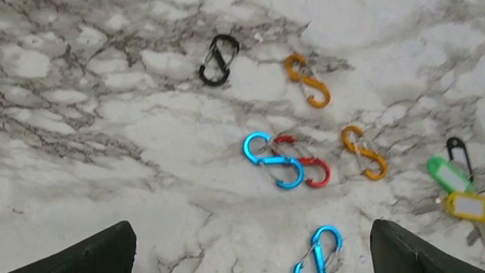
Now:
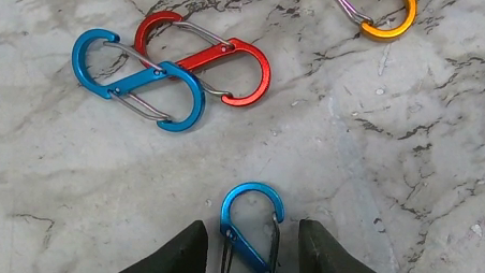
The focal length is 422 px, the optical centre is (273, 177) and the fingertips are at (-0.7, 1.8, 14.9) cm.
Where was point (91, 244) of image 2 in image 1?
[229, 230]
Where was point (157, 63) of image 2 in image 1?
[287, 156]
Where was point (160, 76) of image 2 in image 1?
[284, 162]
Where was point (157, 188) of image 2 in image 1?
[267, 212]
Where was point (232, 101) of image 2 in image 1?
[312, 183]
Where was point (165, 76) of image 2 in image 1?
[286, 163]
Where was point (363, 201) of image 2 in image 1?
[357, 245]
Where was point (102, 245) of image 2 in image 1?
[234, 232]
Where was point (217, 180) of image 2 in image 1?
[295, 216]
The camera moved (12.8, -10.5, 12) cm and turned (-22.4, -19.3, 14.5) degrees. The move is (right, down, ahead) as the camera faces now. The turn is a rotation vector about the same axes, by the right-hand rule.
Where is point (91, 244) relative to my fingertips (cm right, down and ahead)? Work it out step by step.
In image 1: (229, 230)
Lens distortion: small
Without the rotation = (229, 230) rotated by (22.4, 19.3, -14.5) degrees = (368, 52)
Disparity in x = 368 - 91 = 277 px
Pixels from centre = 368 - 273 = 95 px
Depth = (focal length * move right - pixels from centre * move ahead) / disparity = (422 * 12.8 - 95 * 12) / 277 = (5401.6 - 1140) / 277 = 4261.6 / 277 = 15.4 cm
Right of the camera = (x - centre x) * depth / focal length = (91 - 273) * 15.4 / 422 = -6.6 cm
Down from the camera = (y - centre y) * depth / focal length = (244 - 177) * 15.4 / 422 = 2.4 cm
Offset = (right, down, depth) - fingertips = (-6.6, 2.4, 15.4) - (-0.7, 1.8, 14.9) = (-5.9, 0.6, 0.5) cm
Between the fingers? no
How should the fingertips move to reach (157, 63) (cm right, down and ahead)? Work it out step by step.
In image 1: (287, 156)
Lens distortion: small
Without the rotation = (287, 156) rotated by (22.4, 19.3, -14.5) degrees = (416, -54)
Disparity in x = 416 - 157 = 259 px
Pixels from centre = 416 - 273 = 143 px
Depth = (focal length * move right - pixels from centre * move ahead) / disparity = (422 * 12.8 - 143 * 12) / 259 = (5401.6 - 1716) / 259 = 3685.6 / 259 = 14.2 cm
Right of the camera = (x - centre x) * depth / focal length = (157 - 273) * 14.2 / 422 = -3.9 cm
Down from the camera = (y - centre y) * depth / focal length = (63 - 177) * 14.2 / 422 = -3.8 cm
Offset = (right, down, depth) - fingertips = (-3.9, -3.8, 14.2) - (-0.7, 1.8, 14.9) = (-3.2, -5.6, -0.7) cm
Between the fingers? no
